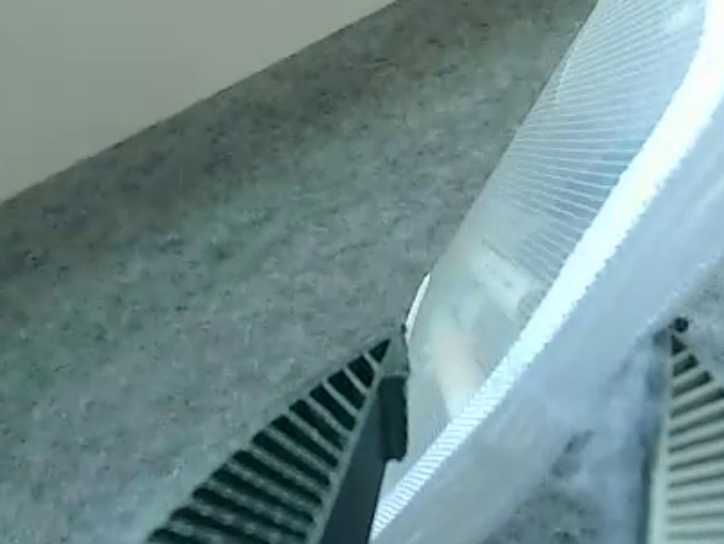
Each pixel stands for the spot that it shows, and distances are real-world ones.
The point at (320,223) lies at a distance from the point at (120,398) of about 5 inches.
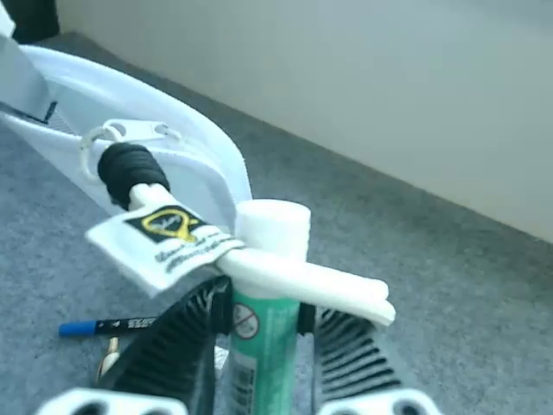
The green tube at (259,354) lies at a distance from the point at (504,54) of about 16 inches.
